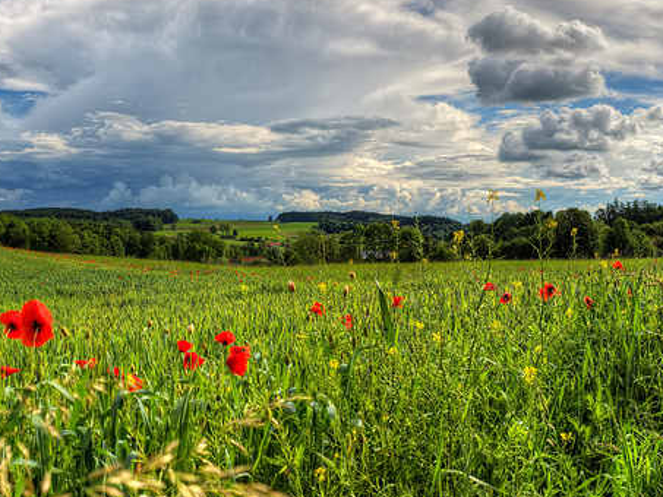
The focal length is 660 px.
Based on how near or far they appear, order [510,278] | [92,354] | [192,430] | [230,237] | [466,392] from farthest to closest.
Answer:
[230,237]
[510,278]
[92,354]
[466,392]
[192,430]

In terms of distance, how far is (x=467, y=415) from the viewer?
3064mm

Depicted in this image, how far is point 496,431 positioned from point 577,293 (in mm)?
4125

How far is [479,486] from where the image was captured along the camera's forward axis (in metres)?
2.90

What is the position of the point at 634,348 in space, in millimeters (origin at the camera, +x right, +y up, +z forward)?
(2039, -724, 5186)

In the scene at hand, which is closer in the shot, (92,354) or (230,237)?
(92,354)

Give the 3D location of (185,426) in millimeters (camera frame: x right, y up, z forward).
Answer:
(-571, -695, 2496)

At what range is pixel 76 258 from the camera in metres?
41.1

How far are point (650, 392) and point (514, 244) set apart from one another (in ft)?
5.11

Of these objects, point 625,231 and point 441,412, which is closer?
point 441,412

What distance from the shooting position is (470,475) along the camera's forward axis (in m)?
2.74

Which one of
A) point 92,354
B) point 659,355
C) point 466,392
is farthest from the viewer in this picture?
point 659,355

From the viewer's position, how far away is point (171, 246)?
2099 inches

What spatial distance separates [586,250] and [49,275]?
74.0ft

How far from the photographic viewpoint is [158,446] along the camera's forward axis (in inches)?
96.6

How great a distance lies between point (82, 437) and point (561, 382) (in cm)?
347

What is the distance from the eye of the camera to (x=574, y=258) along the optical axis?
28.4 ft

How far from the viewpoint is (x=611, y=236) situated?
36.6 ft

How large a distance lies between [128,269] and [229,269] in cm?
503

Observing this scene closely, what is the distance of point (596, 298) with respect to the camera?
6472 millimetres

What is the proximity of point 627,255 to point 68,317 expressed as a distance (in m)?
9.70

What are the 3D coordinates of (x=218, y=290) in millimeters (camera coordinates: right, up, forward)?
(-3062, -1122, 17587)

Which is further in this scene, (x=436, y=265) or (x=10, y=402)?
(x=436, y=265)
